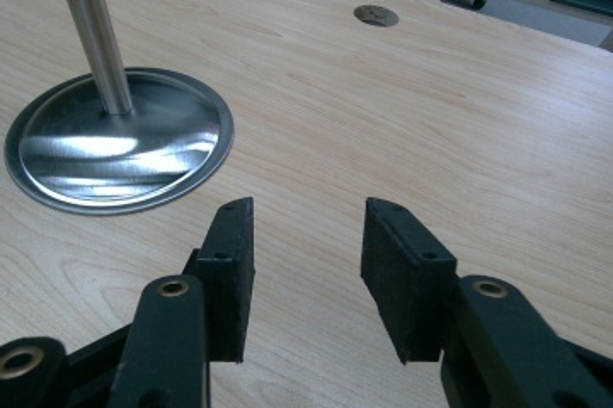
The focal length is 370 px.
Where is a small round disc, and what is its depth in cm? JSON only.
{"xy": [99, 164], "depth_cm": 22.6}
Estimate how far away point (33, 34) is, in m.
0.319
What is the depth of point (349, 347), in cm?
17.5
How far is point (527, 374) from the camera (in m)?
0.048
